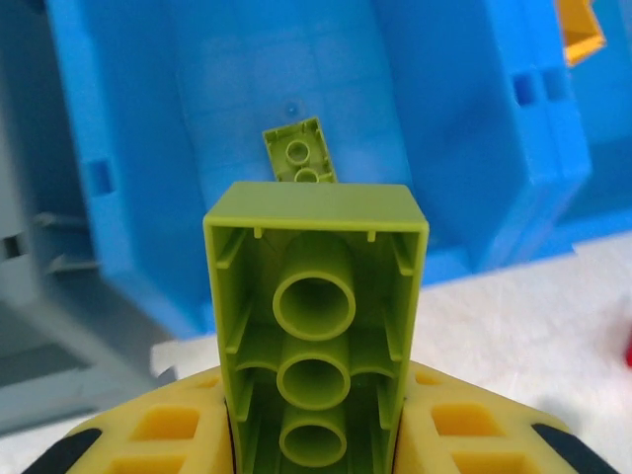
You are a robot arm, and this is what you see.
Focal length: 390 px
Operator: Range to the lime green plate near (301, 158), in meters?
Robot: It's roughly 0.212 m from the lens.
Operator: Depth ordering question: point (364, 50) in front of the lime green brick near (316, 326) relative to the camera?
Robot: No.
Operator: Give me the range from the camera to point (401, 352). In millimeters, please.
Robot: I'd say 65 mm.
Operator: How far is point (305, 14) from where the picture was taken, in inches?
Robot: Approximately 9.3 in.
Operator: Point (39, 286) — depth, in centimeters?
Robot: I'd estimate 11.7 cm.
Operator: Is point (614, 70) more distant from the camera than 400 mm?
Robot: No.
